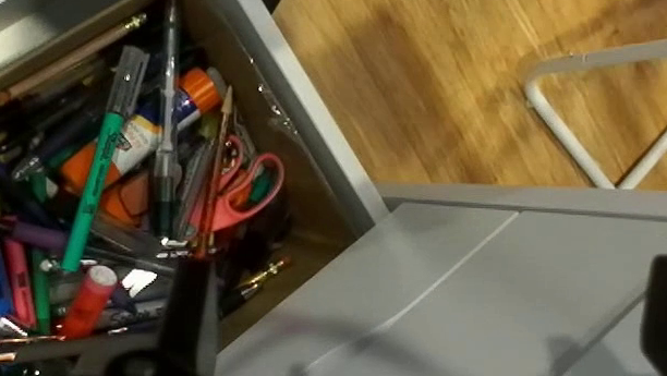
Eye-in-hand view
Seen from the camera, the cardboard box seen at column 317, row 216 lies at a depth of 20.0 inches.
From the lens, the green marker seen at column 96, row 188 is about 17.4 inches away.
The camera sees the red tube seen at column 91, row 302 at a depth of 17.6 inches.
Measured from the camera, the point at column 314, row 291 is 16.6 inches away.
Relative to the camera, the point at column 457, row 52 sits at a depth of 41.7 inches.
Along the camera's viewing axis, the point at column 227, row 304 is 19.2 inches out.
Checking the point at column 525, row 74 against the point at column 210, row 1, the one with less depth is the point at column 210, row 1.
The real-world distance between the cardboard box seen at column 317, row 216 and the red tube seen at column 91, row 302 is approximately 5.9 inches.
